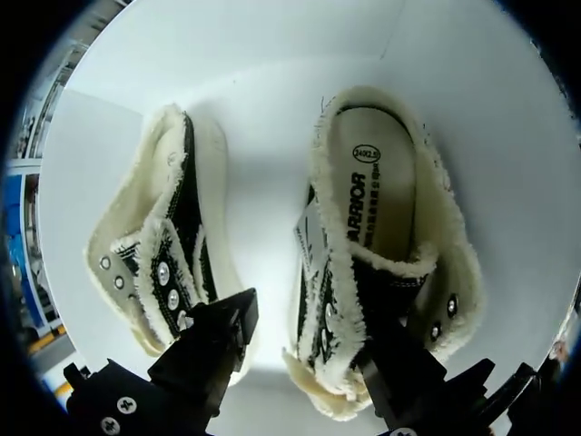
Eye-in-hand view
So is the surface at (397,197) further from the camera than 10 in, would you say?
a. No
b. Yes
a.
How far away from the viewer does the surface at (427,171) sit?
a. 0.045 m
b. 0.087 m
b.
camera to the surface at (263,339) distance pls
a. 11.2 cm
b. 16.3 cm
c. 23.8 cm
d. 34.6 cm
b.
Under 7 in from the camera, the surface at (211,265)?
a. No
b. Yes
b.
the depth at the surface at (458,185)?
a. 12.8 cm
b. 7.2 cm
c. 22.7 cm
a.
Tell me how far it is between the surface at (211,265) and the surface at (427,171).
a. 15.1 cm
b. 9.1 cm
a.
